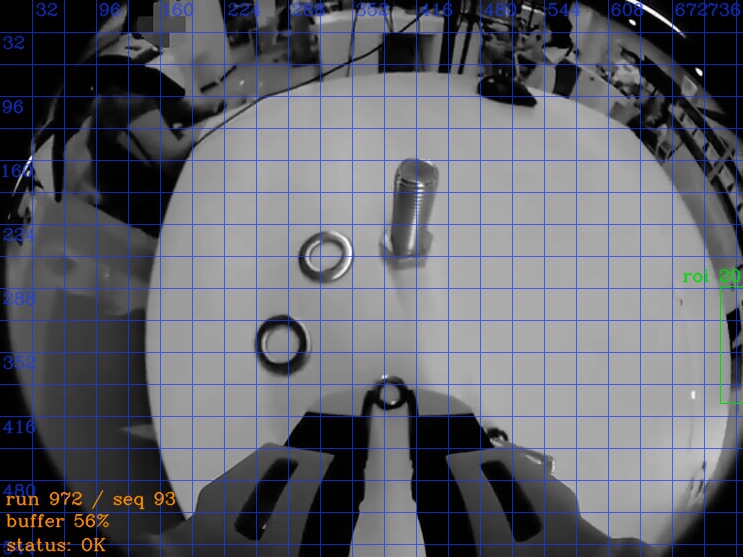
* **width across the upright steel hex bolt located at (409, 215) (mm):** 18
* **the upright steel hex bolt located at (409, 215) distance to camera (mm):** 113
